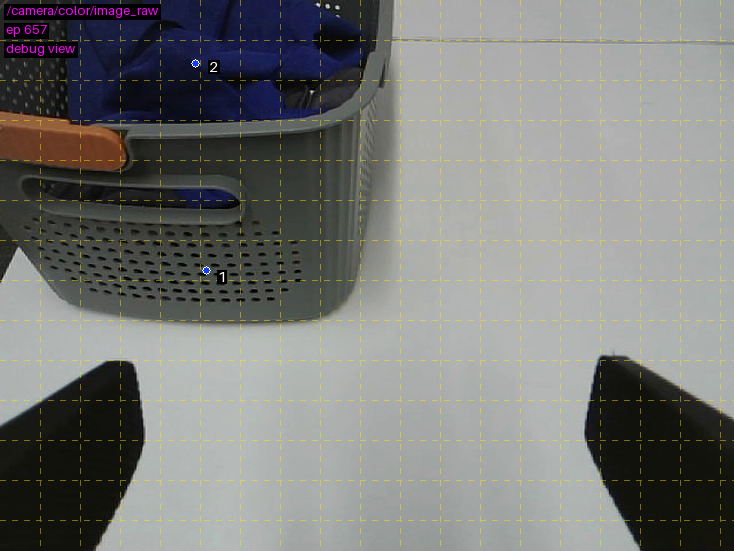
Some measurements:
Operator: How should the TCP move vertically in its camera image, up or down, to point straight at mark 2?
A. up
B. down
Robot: A
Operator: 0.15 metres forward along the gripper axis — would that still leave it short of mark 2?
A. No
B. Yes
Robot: B
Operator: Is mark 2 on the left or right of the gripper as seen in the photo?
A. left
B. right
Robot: A
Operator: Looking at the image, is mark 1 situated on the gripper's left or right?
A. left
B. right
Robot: A
